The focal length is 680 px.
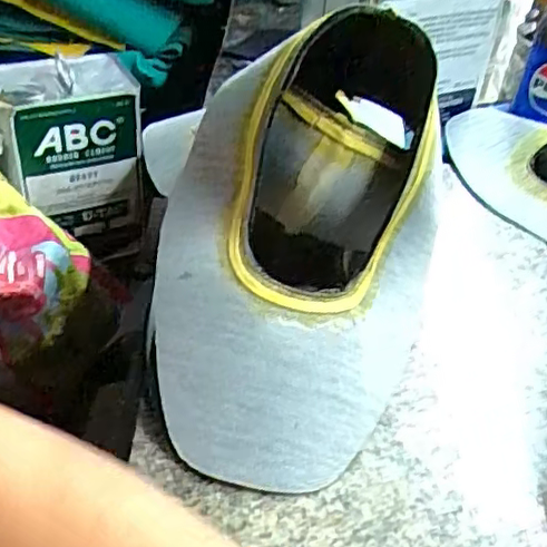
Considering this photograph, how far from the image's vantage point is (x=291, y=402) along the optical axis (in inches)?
13.09

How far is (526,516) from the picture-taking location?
32.2 centimetres

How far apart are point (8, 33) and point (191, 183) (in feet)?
2.662

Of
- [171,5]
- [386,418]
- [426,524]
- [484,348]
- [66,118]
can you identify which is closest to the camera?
[426,524]

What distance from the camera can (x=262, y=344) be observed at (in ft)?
1.108

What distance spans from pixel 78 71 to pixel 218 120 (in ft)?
1.686

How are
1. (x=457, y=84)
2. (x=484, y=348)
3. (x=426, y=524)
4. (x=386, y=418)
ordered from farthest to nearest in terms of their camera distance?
(x=457, y=84), (x=484, y=348), (x=386, y=418), (x=426, y=524)

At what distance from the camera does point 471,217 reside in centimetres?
52.2

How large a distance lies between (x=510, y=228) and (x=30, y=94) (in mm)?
508

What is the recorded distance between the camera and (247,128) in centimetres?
34.7

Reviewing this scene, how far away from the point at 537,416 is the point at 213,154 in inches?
9.04

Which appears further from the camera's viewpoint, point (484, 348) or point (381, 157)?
point (484, 348)

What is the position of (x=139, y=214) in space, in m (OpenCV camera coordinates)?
(-0.166, -0.073, 0.850)

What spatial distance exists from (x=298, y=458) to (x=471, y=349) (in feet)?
0.469

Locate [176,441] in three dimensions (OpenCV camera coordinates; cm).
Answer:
(-4.7, 8.2, 33.0)

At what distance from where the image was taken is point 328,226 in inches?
15.36

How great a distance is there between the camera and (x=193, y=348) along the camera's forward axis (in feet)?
1.119

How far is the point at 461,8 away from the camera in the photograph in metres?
0.561

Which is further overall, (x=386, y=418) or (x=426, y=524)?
(x=386, y=418)

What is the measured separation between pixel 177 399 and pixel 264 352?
0.049 metres

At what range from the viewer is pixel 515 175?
0.553 meters

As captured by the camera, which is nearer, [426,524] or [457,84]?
[426,524]

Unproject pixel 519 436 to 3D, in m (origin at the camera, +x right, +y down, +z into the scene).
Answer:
(0.132, 0.088, 0.362)
